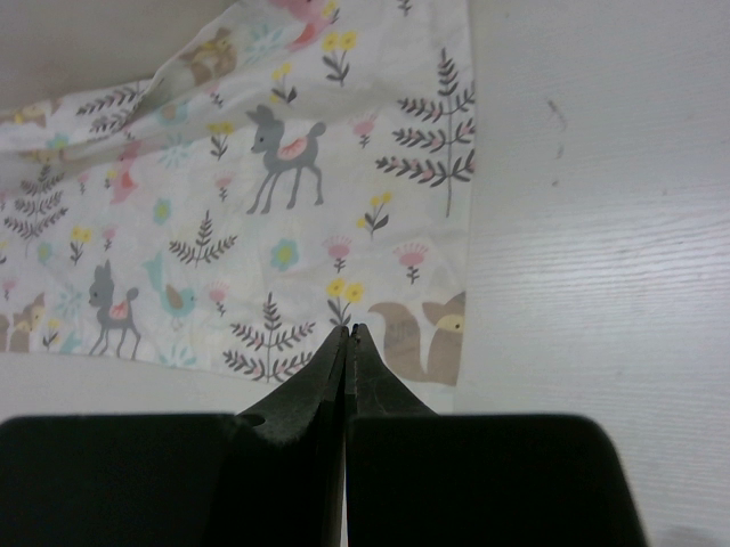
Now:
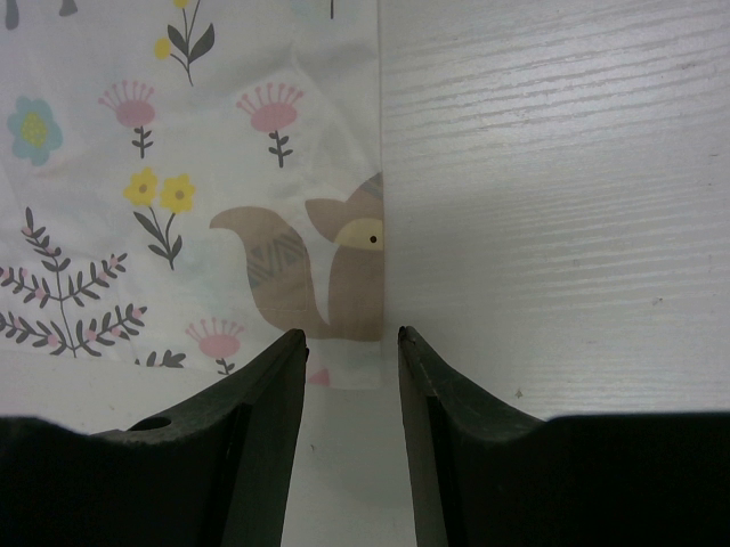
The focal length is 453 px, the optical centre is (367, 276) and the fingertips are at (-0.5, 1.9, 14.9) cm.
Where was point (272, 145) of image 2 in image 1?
[408, 272]
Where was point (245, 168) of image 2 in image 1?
[392, 282]
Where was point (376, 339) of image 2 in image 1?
[453, 385]
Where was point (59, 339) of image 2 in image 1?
[261, 370]
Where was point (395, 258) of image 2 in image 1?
[468, 338]
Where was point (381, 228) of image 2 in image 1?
[462, 321]
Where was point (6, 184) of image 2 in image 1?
[261, 279]
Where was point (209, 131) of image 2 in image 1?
[376, 263]
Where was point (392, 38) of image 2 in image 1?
[476, 227]
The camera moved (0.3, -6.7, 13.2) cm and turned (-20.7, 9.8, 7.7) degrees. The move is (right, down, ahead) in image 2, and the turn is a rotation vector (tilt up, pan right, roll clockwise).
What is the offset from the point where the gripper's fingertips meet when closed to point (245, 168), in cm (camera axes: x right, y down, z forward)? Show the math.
In image 1: (392, 282)
Lens distortion: small
Corrected for the turn = (392, 282) rotated by (20.7, -9.8, -7.7) degrees = (302, 113)
Disparity in x = 302 - 245 = 57 px
Pixels from centre = 302 - 367 = -65 px
Depth = (focal length * move right - pixels from centre * move ahead) / disparity = (453 * 0.3 - (-65) * 13.2) / 57 = (135.9 - (-858)) / 57 = 993.9 / 57 = 17.4 cm
Right of the camera = (x - centre x) * depth / focal length = (245 - 367) * 17.4 / 453 = -4.7 cm
Down from the camera = (y - centre y) * depth / focal length = (168 - 276) * 17.4 / 453 = -4.1 cm
Offset = (right, down, depth) - fingertips = (-4.7, -4.1, 17.4) - (-0.5, 1.9, 14.9) = (-4.2, -6.0, 2.5) cm
If I closed now, would that point be between the fingertips? no
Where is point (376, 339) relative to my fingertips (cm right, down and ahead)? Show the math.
In image 1: (453, 385)
Lens distortion: small
Corrected for the turn = (453, 385) rotated by (20.7, -9.8, -7.7) degrees = (376, 212)
Disparity in y = 212 - 339 = -127 px
Pixels from centre = 212 - 276 = -64 px
Depth = (focal length * move down - pixels from centre * move ahead) / disparity = (453 * (-6.7) - (-64) * 13.2) / (-127) = (-3035.1 - (-844.8)) / (-127) = -2190.3 / (-127) = 17.2 cm
Right of the camera = (x - centre x) * depth / focal length = (376 - 367) * 17.2 / 453 = 0.3 cm
Down from the camera = (y - centre y) * depth / focal length = (339 - 276) * 17.2 / 453 = 2.4 cm
Offset = (right, down, depth) - fingertips = (0.3, 2.4, 17.2) - (-0.5, 1.9, 14.9) = (0.8, 0.5, 2.3) cm
If I closed now, would that point be between the fingertips? no
